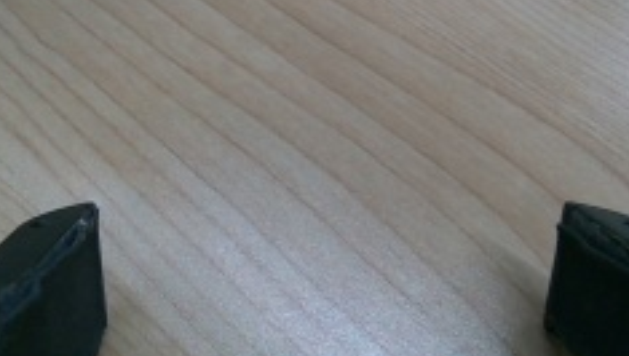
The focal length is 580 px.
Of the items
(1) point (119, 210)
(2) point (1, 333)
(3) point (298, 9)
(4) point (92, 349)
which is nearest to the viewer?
(2) point (1, 333)

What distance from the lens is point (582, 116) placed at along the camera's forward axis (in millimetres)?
129

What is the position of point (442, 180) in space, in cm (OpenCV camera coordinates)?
(2.6, 0.1, 11.9)

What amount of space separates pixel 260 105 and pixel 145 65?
0.029 meters

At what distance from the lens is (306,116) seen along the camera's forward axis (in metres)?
0.126

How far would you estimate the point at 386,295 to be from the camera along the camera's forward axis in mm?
106

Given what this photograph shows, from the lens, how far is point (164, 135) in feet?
0.399

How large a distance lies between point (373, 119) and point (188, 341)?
0.060m

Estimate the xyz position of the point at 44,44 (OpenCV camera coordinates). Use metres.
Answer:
(-0.063, -0.031, 0.133)

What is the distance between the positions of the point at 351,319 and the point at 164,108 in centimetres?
6.0

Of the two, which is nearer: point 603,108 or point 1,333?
point 1,333

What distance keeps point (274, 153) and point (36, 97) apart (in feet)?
0.180

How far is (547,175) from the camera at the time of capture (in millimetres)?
121

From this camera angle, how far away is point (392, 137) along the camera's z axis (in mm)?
124

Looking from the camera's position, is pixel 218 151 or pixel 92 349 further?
pixel 218 151

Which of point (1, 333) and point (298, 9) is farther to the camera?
point (298, 9)

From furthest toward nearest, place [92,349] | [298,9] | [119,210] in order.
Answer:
[298,9] → [119,210] → [92,349]

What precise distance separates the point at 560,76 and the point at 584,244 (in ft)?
0.224

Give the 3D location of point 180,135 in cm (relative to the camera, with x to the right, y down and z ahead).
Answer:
(-2.8, -0.9, 12.2)

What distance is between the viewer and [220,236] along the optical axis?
0.110 metres

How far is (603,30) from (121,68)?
0.113 meters

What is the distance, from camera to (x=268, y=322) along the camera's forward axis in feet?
0.335

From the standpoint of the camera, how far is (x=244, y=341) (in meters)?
0.100
